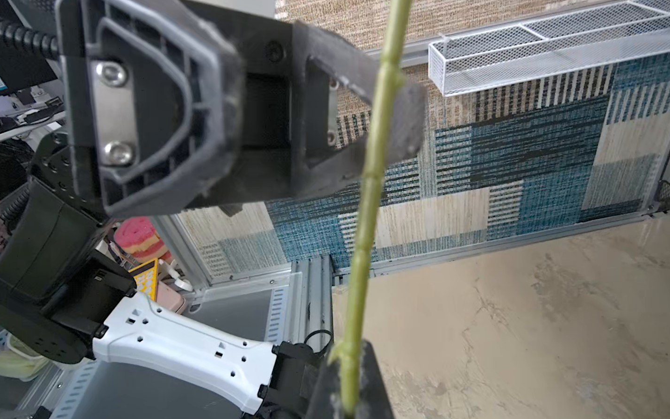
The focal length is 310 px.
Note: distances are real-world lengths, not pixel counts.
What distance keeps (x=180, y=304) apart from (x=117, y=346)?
0.395m

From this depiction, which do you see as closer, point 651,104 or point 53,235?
point 53,235

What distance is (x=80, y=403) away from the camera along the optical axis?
60.9 cm

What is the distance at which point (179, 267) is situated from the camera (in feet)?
2.339

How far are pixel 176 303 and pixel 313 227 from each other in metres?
0.328

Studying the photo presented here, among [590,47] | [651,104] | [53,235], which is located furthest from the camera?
[651,104]

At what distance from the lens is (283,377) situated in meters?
0.392

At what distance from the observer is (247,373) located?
1.229ft

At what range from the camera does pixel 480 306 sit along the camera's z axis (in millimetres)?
571

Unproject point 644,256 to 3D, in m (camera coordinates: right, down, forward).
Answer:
(0.573, 0.081, 0.566)

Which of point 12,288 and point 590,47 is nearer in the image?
point 12,288

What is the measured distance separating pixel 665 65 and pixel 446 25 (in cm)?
40.8

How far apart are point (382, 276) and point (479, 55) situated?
16.82 inches

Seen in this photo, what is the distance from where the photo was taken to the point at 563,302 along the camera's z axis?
539 mm

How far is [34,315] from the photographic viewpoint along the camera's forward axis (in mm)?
309

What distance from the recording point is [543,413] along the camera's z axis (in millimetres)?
435

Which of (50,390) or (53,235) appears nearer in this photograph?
(53,235)

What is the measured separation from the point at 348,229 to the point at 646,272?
551 mm

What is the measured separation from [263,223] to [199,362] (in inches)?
14.07

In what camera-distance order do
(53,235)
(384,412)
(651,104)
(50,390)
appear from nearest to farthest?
(384,412) → (53,235) → (651,104) → (50,390)

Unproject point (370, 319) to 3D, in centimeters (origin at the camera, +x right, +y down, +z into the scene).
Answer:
(6.7, 18.9, 60.4)

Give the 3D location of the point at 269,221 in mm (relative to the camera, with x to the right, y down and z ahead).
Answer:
(-140, 22, 691)

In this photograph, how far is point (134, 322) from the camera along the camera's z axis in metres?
0.349
